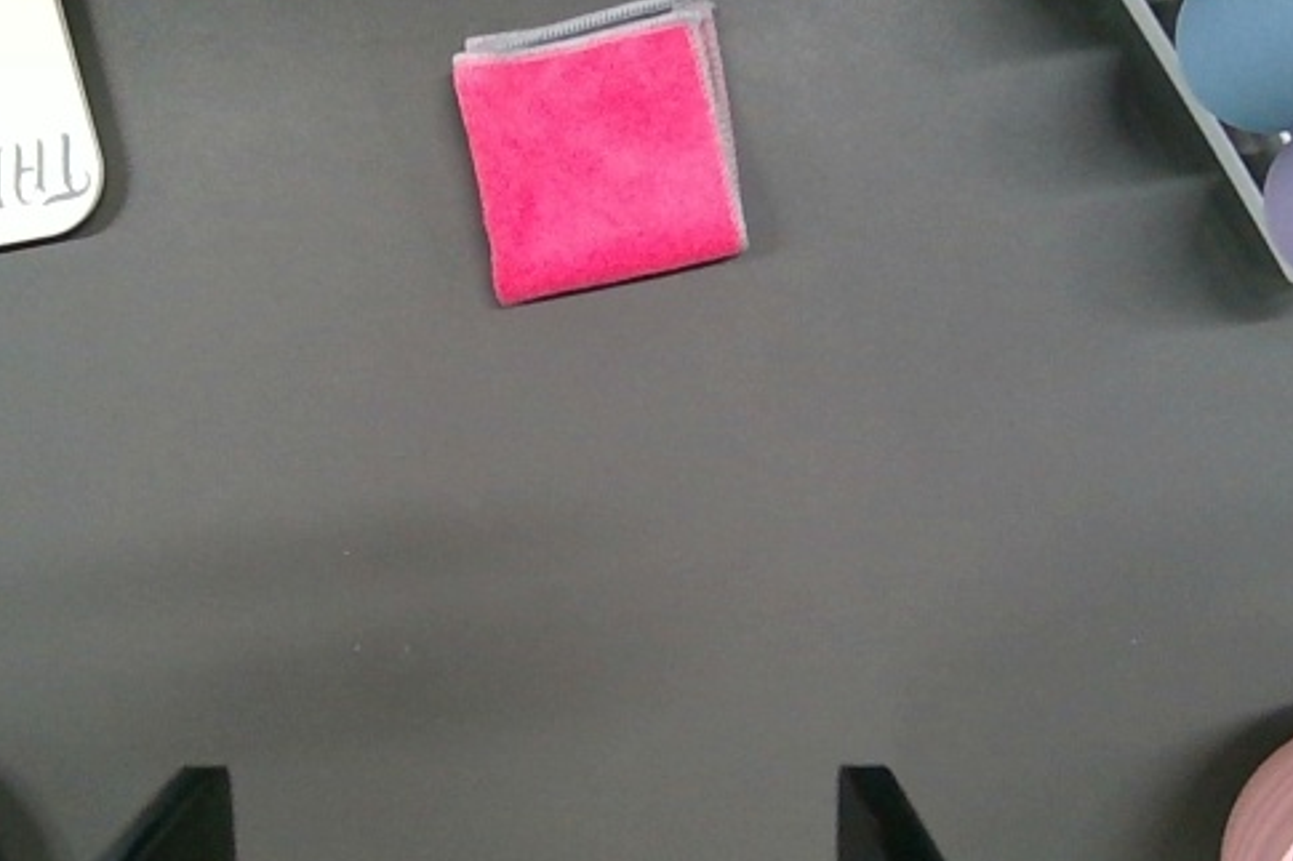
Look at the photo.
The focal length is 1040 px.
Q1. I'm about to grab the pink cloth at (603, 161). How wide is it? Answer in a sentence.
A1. The real width of the pink cloth at (603, 161) is roughly 0.12 m.

